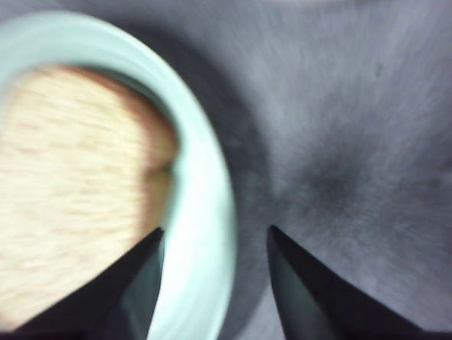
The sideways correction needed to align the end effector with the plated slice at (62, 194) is 3 in left.
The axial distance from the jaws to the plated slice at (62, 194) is 2 in.
